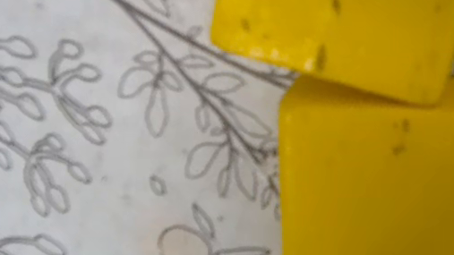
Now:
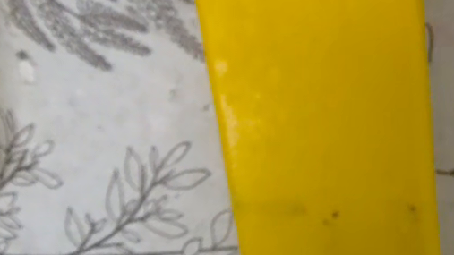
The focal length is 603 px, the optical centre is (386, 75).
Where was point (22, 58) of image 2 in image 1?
out of view
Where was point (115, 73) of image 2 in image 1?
out of view
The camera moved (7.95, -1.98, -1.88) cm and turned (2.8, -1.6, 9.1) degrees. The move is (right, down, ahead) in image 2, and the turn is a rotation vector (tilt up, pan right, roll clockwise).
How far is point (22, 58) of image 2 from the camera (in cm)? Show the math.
Match in image 1: out of view, so can't triangulate
Depth ≈ 9.8 cm
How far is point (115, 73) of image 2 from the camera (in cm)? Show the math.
Match in image 1: out of view, so can't triangulate
Depth ≈ 9.8 cm
